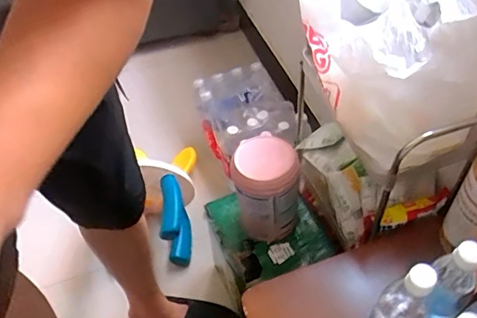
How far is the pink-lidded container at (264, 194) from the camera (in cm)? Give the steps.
Endpoints: (266, 133), (266, 242)
True size ≈ 21.9 cm
Size in pixels = 242 - 133 = 109 px
Focal length ≈ 470 px
Distance from the camera = focal length * true size / size in pixels = 470 * 21.9 / 109 = 94.4 cm
